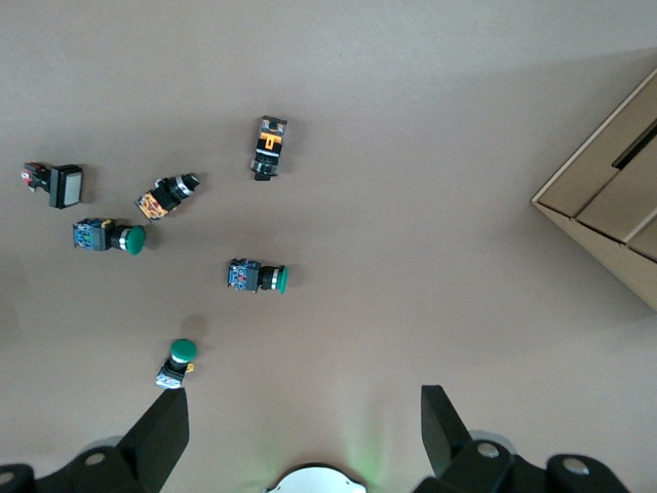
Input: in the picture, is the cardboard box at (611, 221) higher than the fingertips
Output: yes
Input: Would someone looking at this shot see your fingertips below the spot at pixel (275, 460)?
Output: no
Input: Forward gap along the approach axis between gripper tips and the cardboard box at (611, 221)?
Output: 25.2 cm
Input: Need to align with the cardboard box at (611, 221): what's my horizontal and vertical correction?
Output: 30.6 cm to the right, 5.9 cm up
